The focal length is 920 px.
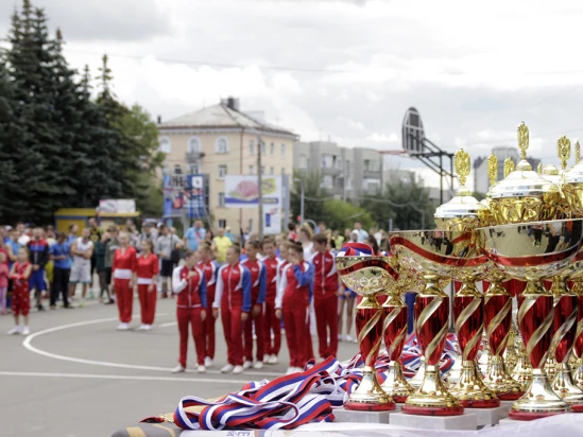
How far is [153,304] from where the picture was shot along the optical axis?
1944cm

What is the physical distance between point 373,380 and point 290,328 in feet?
31.9

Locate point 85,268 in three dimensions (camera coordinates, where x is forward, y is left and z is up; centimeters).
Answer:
(2606, 582, -143)

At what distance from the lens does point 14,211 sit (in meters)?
44.9

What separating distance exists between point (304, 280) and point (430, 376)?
31.5ft

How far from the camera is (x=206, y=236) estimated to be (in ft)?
79.2

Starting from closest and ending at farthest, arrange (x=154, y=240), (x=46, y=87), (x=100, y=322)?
(x=100, y=322) < (x=154, y=240) < (x=46, y=87)

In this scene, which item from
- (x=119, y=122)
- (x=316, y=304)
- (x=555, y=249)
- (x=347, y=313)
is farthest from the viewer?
(x=119, y=122)

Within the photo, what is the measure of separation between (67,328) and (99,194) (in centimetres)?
3257

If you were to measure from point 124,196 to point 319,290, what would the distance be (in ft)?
140

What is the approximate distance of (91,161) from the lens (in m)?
50.5

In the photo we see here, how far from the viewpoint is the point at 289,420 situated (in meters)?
3.28

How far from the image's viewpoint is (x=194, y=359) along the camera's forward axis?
14911 mm

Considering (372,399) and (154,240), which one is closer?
(372,399)

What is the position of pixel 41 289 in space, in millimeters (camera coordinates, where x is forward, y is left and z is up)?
(23752, 6427, -1819)

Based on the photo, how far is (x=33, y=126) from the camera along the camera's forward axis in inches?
1865

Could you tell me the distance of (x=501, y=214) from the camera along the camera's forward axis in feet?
10.8

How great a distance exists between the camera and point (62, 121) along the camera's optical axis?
50.2m

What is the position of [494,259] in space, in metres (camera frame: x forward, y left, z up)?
(2.96, -0.65, -0.13)

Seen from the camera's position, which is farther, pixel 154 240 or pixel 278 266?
pixel 154 240

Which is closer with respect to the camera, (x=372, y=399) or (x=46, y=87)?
(x=372, y=399)

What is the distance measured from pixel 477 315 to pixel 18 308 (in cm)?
1640

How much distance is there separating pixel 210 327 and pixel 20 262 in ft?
22.5
